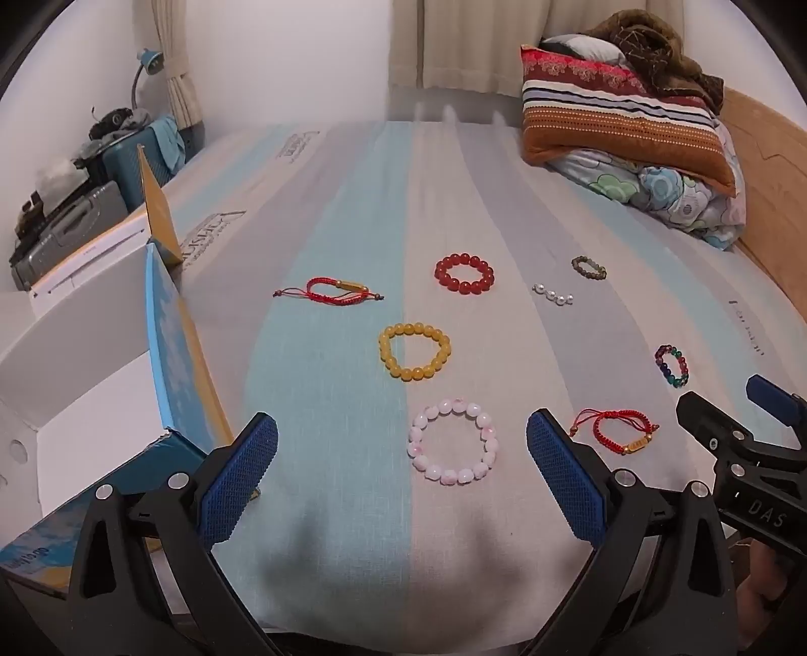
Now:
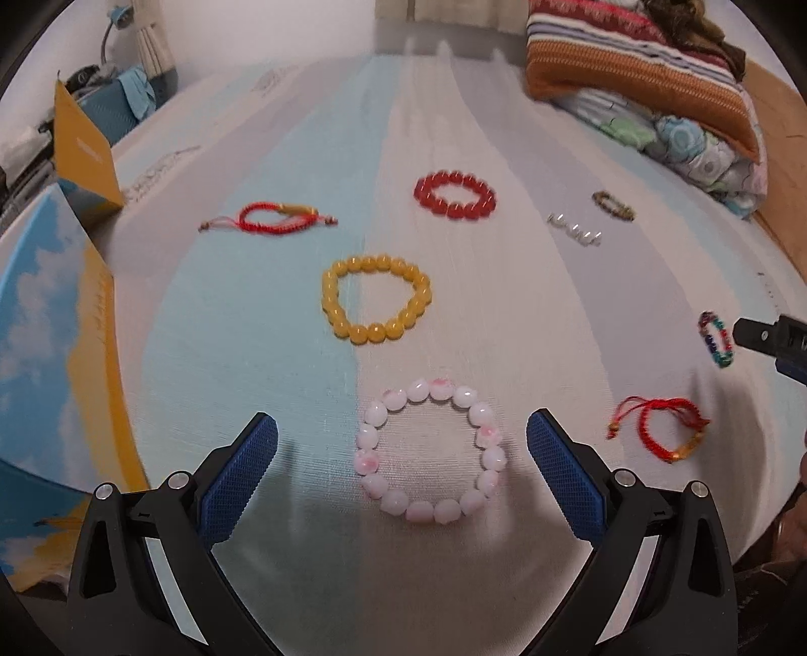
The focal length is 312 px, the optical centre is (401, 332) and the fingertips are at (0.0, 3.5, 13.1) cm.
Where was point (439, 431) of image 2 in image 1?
[458, 431]
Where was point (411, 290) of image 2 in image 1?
[437, 346]
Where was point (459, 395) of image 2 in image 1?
[470, 409]
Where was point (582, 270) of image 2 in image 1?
[557, 326]
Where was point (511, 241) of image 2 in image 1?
[504, 308]
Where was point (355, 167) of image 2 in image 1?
[388, 250]
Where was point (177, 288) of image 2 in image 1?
[265, 341]
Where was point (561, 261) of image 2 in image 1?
[540, 321]
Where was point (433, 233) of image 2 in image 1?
[450, 306]
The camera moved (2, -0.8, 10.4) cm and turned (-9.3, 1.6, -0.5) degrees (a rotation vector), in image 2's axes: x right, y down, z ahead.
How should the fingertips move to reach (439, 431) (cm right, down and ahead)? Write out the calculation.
In image 1: (458, 431)
Lens distortion: small
With the camera's turn undone = (458, 431) rotated by (9.3, -1.6, 0.5) degrees = (446, 378)
Parallax in y = 378 - 431 = -53 px
Pixels from centre = 378 - 332 = 46 px
Depth = (focal length * move down - pixels from centre * move ahead) / parallax = (312 * (-0.8) - 46 * 10.4) / (-53) = (-249.6 - 478.4) / (-53) = -728 / (-53) = 13.7 cm
Right of the camera ~ 1.8 cm
Down from the camera ~ 4.5 cm
From the fingertips = (right, down, depth) - fingertips = (1.8, 4.5, 13.7) - (0.0, 3.5, 13.1) = (1.8, 1.0, 0.6) cm
Would the fingertips close on that exact spot? maybe
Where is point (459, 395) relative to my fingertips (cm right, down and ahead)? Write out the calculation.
In image 1: (470, 409)
Lens distortion: too large to triangulate
Depth ~ 14.9 cm
Right of the camera ~ 2.9 cm
Down from the camera ~ 3.1 cm
From the fingertips = (right, down, depth) - fingertips = (2.9, 3.1, 14.9) - (0.0, 3.5, 13.1) = (2.9, -0.4, 1.8) cm
Would the fingertips close on that exact spot? no
